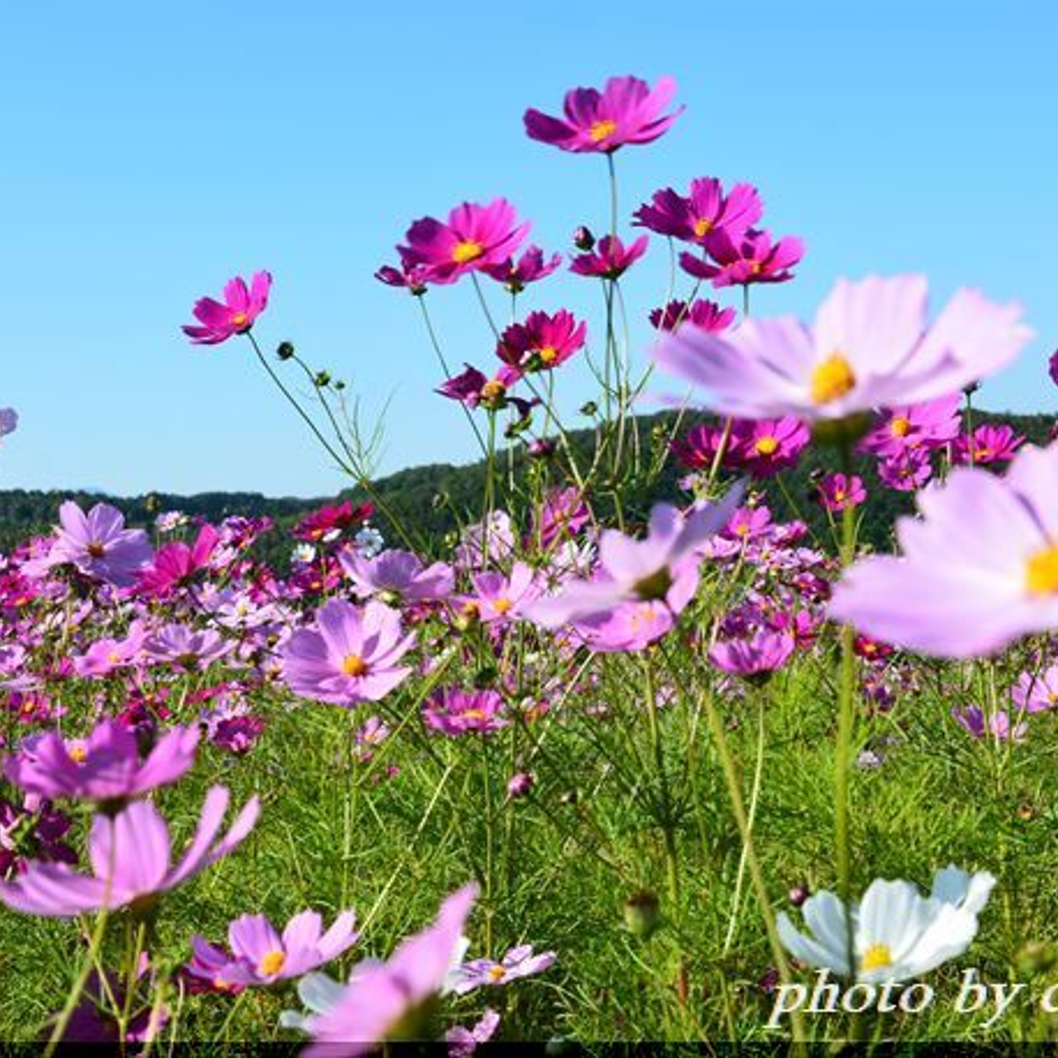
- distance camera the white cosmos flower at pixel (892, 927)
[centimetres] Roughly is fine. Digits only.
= 59
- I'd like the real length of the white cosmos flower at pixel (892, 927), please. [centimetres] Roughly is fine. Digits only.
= 7
